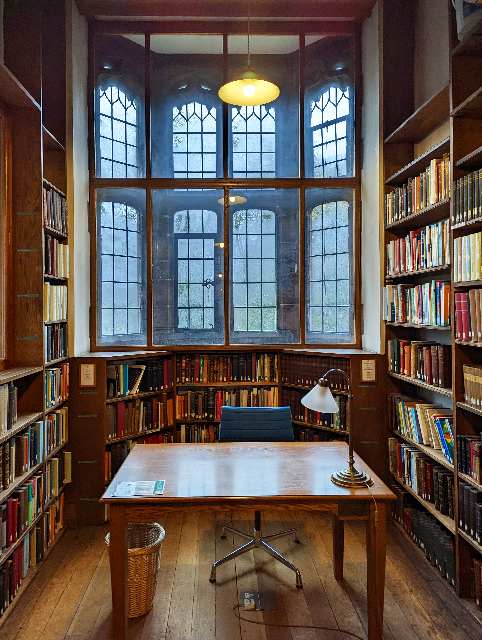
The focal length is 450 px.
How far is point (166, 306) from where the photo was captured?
455cm

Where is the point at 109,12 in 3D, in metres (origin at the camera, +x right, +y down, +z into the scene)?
(-1.23, -2.88, 4.20)

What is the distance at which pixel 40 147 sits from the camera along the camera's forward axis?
125 inches

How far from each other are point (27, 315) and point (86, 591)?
6.09 feet

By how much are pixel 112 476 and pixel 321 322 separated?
2445 mm

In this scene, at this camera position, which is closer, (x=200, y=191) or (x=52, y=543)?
(x=52, y=543)

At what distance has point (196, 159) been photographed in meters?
4.59

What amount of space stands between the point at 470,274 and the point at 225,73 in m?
3.29

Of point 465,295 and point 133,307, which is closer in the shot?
point 465,295

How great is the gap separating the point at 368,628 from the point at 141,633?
3.97ft

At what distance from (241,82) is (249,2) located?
1.89 metres

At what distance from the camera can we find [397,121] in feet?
13.0

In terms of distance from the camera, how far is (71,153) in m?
3.91

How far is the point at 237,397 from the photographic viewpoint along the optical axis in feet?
14.5

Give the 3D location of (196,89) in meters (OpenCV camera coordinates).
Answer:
(-0.45, -2.36, 4.60)

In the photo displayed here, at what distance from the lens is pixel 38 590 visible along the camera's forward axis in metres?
2.86

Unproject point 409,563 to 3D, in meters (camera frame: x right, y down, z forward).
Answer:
(1.18, 1.70, 3.14)

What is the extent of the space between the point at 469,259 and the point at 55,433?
3.19 meters

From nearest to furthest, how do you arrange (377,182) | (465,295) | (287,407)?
(465,295) < (287,407) < (377,182)

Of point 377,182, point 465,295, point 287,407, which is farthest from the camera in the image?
point 377,182

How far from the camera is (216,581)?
291cm

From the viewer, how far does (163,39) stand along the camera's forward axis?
4.52 metres

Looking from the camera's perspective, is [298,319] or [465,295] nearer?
[465,295]
